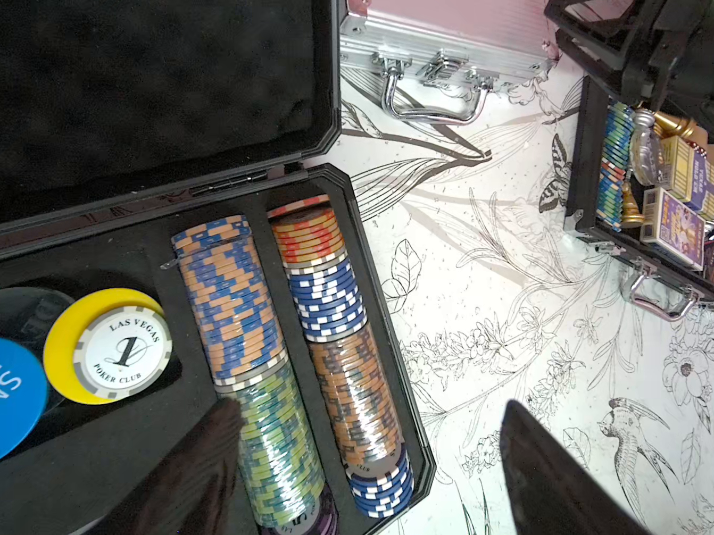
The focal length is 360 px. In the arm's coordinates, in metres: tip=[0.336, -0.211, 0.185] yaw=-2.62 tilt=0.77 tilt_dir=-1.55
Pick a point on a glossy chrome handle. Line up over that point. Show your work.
Glossy chrome handle: at (645, 268)
Going straight down, the gripper lands at: (286, 353)
Error right in the picture ≈ 0.397 m
Error up in the picture ≈ 0.052 m
Picture right, in the arm's axes = (cos(yaw), sin(yaw)) = (cos(-2.62), sin(-2.62)) = (-0.867, -0.498)
Picture up, in the arm's axes = (-sin(yaw), cos(yaw)) = (0.498, -0.867)
Move = error right × picture right + error up × picture up = 0.397 × (-0.867, -0.498) + 0.052 × (0.498, -0.867) = (-0.318, -0.243) m
Goal = tip + move = (0.336, -0.211) + (-0.318, -0.243) = (0.018, -0.454) m
Length of the move = √((-0.318)² + (-0.243)²) = 0.400 m
Lined up before the move (within 0.02 m)? 0.400 ≥ 0.02, so no
